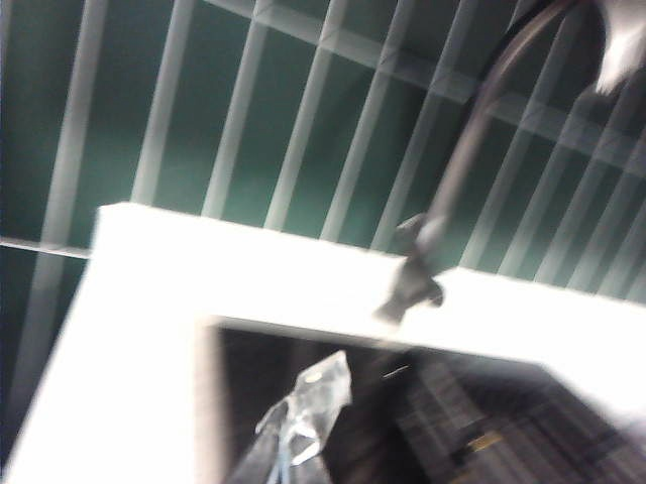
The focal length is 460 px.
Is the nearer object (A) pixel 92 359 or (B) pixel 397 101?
(A) pixel 92 359

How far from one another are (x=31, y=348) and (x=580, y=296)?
0.820 m

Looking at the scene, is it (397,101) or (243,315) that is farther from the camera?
(397,101)

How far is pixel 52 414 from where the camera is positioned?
273 millimetres

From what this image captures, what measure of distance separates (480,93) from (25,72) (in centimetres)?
46.7

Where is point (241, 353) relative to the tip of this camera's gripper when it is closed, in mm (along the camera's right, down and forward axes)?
(-78, 69, 350)

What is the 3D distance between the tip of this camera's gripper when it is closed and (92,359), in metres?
0.290

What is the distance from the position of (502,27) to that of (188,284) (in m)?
0.490

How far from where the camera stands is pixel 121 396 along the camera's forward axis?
0.305 m

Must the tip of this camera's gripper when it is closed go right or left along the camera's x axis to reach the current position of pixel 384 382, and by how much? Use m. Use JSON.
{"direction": "right", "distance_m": 0.069}

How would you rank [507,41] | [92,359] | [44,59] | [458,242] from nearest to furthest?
[92,359]
[44,59]
[507,41]
[458,242]

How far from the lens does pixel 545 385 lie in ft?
1.903

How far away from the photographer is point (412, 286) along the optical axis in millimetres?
507

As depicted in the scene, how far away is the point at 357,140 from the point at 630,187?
479 mm

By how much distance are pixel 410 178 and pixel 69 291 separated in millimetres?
436

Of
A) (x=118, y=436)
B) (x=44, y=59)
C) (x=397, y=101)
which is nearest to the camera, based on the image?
(x=118, y=436)

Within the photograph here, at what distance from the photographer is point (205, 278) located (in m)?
0.523

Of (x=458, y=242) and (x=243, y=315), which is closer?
(x=243, y=315)

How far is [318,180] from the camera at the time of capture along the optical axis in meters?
0.573

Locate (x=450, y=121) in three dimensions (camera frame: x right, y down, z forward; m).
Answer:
(0.155, -0.159, 0.599)

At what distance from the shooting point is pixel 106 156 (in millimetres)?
490

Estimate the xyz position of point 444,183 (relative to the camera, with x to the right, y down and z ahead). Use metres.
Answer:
(0.131, -0.070, 0.532)

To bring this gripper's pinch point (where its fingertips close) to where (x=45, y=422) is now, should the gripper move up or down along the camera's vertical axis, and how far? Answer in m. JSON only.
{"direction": "down", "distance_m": 0.066}

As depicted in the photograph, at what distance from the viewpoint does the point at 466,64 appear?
0.578m

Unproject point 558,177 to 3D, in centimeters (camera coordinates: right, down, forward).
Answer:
(33.9, -9.8, 68.7)

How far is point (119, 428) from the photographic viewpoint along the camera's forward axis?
0.279 meters

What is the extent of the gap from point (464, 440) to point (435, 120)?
0.379m
